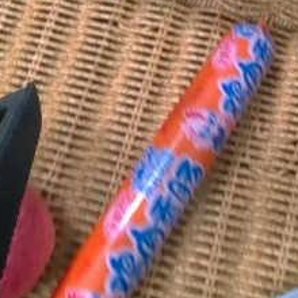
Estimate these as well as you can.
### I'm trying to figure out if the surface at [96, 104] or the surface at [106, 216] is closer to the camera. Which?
surface at [106, 216]

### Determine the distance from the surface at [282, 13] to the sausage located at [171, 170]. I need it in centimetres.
11.2

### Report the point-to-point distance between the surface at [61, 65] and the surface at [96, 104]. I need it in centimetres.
3.0

